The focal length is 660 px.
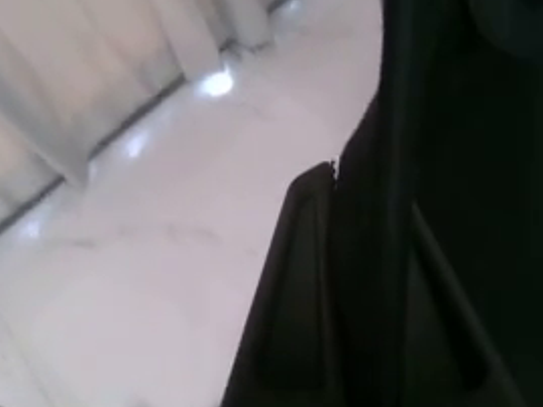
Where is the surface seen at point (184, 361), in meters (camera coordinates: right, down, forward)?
(-0.159, 0.296, 1.228)

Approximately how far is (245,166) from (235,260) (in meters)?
0.236

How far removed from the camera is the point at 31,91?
55.64 inches

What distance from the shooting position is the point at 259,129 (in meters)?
1.490

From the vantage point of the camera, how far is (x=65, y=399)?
126.1 cm

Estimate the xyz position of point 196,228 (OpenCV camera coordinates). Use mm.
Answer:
(-154, 54, 1390)

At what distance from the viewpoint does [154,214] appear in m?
1.445

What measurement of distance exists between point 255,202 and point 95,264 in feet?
1.216

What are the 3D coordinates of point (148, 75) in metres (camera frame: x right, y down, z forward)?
(-0.291, -0.307, 1.581)

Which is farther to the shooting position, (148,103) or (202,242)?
(148,103)

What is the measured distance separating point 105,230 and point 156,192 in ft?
0.455

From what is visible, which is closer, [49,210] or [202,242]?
[202,242]

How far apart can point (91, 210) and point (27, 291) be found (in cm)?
22.4

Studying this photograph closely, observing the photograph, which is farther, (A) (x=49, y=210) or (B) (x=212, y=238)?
(A) (x=49, y=210)

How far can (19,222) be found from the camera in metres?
1.539

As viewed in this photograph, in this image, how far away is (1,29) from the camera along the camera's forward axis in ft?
4.362

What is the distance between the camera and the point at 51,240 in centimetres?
149.2

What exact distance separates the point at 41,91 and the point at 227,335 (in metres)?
0.680

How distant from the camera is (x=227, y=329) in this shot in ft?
4.056

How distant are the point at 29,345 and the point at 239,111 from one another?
2.245ft

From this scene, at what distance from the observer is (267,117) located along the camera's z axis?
1.505m
